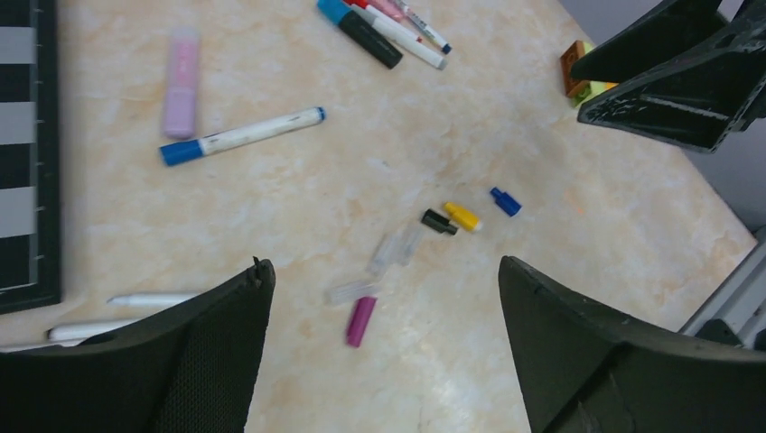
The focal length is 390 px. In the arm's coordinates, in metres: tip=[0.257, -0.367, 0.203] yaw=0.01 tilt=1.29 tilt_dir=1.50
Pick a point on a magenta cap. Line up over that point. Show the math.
Magenta cap: at (365, 304)
Going straight down, the gripper lands at: (327, 329)
Gap right in the image: about 0.028 m
Gap up in the image: about 0.021 m
Image right, in the arm's axes = (cos(yaw), sin(yaw)) = (cos(0.01), sin(0.01)) = (1.000, 0.010)
Image up, in the arm's axes = (-sin(yaw), cos(yaw)) = (-0.010, 1.000)
Move = gap right * image right + gap up * image up = 0.028 * (1.000, 0.010) + 0.021 * (-0.010, 1.000) = (0.028, 0.021) m
New position = tip + move = (0.257, -0.367) + (0.028, 0.021) = (0.285, -0.346) m
Length of the move = sqrt(0.028^2 + 0.021^2) = 0.035 m
Already lined up (within 0.02 m)? 0.035 >= 0.02, so no
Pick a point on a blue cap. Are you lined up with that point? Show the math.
Blue cap: at (179, 152)
Going straight down, the gripper lands at: (327, 329)
Gap right in the image: about -0.133 m
Gap up in the image: about 0.133 m
Image right, in the arm's axes = (cos(yaw), sin(yaw)) = (cos(0.01), sin(0.01)) = (1.000, 0.010)
Image up, in the arm's axes = (-sin(yaw), cos(yaw)) = (-0.010, 1.000)
Move = gap right * image right + gap up * image up = -0.133 * (1.000, 0.010) + 0.133 * (-0.010, 1.000) = (-0.134, 0.132) m
New position = tip + move = (0.257, -0.367) + (-0.134, 0.132) = (0.123, -0.235) m
Length of the move = sqrt((-0.134)^2 + 0.132^2) = 0.188 m
Lined up (within 0.02 m)? 0.188 >= 0.02, so no
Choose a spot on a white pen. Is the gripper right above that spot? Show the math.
White pen: at (381, 26)
Going straight down, the gripper lands at: (327, 329)
Gap right in the image: about 0.035 m
Gap up in the image: about 0.324 m
Image right, in the arm's axes = (cos(yaw), sin(yaw)) = (cos(0.01), sin(0.01)) = (1.000, 0.010)
Image up, in the arm's axes = (-sin(yaw), cos(yaw)) = (-0.010, 1.000)
Move = gap right * image right + gap up * image up = 0.035 * (1.000, 0.010) + 0.324 * (-0.010, 1.000) = (0.032, 0.324) m
New position = tip + move = (0.257, -0.367) + (0.032, 0.324) = (0.289, -0.043) m
Length of the move = sqrt(0.032^2 + 0.324^2) = 0.326 m
Lined up (within 0.02 m)? 0.326 >= 0.02, so no
